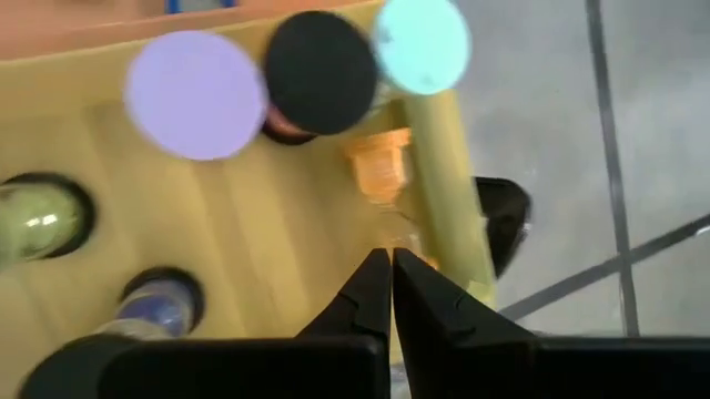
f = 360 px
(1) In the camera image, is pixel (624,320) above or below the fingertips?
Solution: Below.
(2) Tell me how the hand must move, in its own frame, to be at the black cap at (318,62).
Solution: Left 27 millimetres, then up 57 millimetres, then forward 47 millimetres.
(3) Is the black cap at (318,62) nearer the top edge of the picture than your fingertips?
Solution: Yes.
